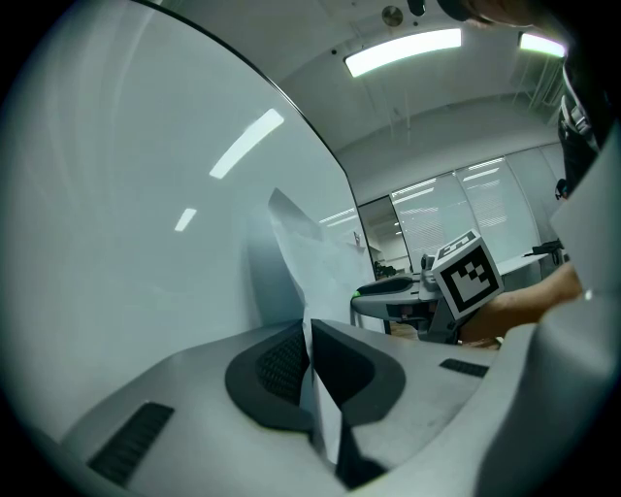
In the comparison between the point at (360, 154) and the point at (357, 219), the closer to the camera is the point at (357, 219).
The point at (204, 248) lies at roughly 68 millimeters from the camera.
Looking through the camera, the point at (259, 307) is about 101 millimeters away.
